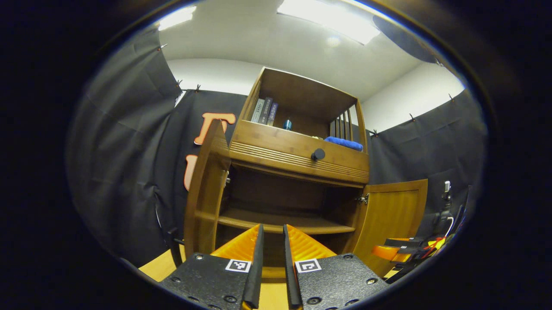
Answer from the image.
Estimate depth: the spot at pixel (299, 154). No need to be exact. Answer: The depth of the spot at pixel (299, 154) is 17 inches.
The spot at pixel (286, 144) and the spot at pixel (286, 79): how much farther off is the second one? No need to be exact. Answer: Along the optical axis, the spot at pixel (286, 79) is offset behind the spot at pixel (286, 144) by 8 inches.
Identify whichever of the spot at pixel (334, 174) and the spot at pixel (201, 106) lies farther from the camera. Answer: Checking the spot at pixel (334, 174) against the spot at pixel (201, 106), the farther from the camera turns out to be the spot at pixel (201, 106).
Could you estimate how far the spot at pixel (321, 150) is from the camera? No need to be exact. Answer: The camera sees the spot at pixel (321, 150) at a depth of 17 inches.
How far is the spot at pixel (257, 67) from where the picture was taken? No need to be exact. Answer: In this image, the depth of the spot at pixel (257, 67) is roughly 65 inches.
